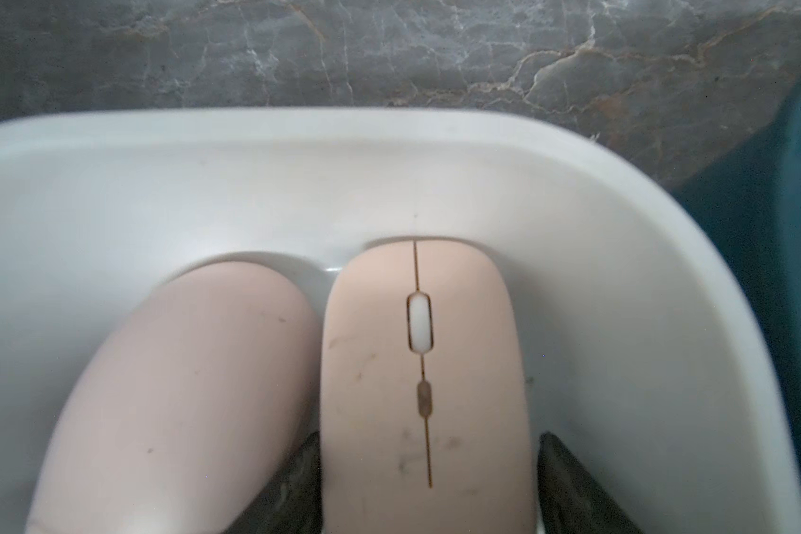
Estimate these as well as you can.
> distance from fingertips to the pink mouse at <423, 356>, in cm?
About 3.5 cm.
